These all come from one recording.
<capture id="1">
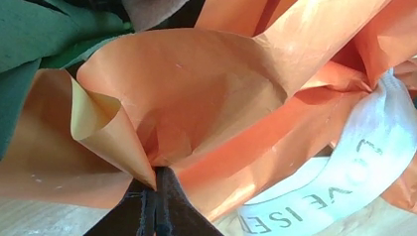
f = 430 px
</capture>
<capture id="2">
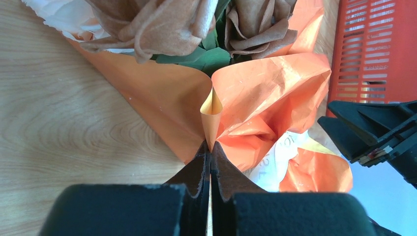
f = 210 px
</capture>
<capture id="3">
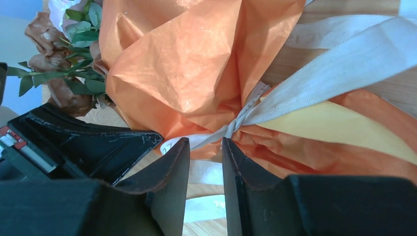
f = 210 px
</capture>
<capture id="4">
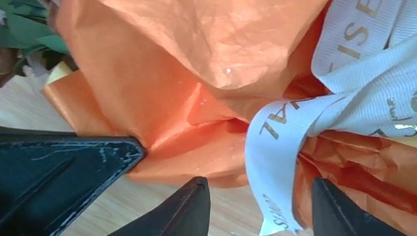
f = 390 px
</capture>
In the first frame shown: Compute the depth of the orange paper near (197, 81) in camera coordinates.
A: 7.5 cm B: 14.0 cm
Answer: B
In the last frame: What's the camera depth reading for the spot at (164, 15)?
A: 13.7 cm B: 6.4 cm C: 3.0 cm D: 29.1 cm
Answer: A
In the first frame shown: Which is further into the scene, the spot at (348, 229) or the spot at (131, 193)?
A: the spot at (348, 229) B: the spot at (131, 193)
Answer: A
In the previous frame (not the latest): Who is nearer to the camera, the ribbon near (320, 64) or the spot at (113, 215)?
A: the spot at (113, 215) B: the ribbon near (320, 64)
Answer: A
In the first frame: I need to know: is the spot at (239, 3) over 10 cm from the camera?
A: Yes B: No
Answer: A
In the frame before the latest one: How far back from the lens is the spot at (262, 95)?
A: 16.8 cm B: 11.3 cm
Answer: A
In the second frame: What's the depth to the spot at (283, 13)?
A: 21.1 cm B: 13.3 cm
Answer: B
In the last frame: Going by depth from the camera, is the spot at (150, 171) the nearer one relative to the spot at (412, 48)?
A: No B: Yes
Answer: A
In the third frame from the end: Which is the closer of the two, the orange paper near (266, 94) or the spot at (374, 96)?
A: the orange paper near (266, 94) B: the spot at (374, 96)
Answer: A
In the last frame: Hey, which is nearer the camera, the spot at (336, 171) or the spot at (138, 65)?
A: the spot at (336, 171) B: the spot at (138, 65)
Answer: A
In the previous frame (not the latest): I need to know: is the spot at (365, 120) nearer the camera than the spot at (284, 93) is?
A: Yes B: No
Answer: A
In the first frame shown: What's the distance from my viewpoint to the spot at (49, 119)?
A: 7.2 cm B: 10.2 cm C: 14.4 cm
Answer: C
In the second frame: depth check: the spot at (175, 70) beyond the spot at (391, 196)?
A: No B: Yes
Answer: A
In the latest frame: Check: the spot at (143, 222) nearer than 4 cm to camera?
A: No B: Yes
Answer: A
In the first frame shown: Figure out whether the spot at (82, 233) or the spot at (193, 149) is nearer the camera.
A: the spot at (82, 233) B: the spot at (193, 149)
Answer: B
